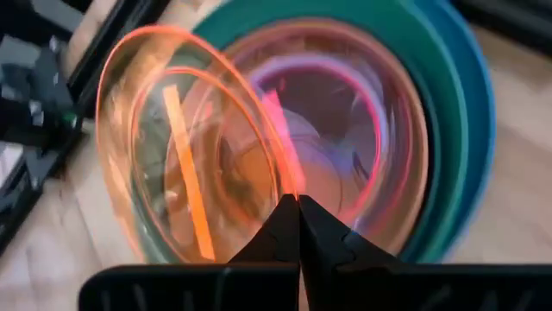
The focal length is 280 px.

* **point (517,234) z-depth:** 15 centimeters
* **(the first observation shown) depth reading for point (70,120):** 39 centimeters
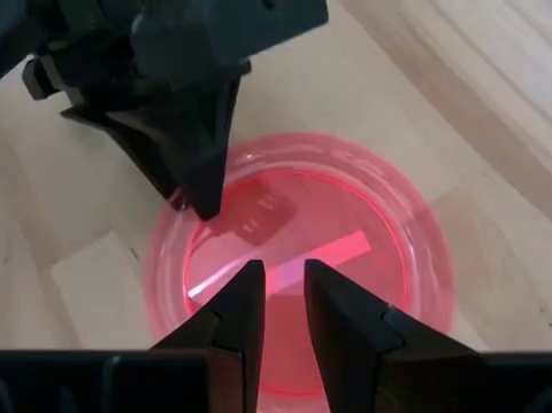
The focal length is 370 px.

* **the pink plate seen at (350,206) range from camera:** 21 centimeters
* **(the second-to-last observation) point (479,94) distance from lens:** 16 centimeters
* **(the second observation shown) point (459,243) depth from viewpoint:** 21 centimeters
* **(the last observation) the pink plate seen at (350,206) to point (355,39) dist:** 12 centimeters
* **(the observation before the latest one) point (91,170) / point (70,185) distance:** 5 centimeters
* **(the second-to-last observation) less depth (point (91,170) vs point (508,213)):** point (508,213)
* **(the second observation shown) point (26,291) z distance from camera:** 20 centimeters
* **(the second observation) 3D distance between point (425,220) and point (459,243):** 2 centimeters
